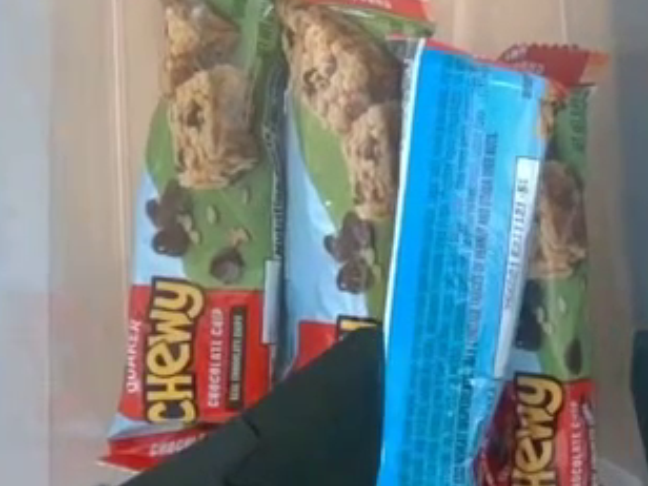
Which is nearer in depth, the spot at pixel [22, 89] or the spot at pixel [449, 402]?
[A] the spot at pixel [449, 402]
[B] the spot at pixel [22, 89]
A
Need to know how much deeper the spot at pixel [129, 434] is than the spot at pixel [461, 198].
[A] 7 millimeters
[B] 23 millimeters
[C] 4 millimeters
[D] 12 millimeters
B
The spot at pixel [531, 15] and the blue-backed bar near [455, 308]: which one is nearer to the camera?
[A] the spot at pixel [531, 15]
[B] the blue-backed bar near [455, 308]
B
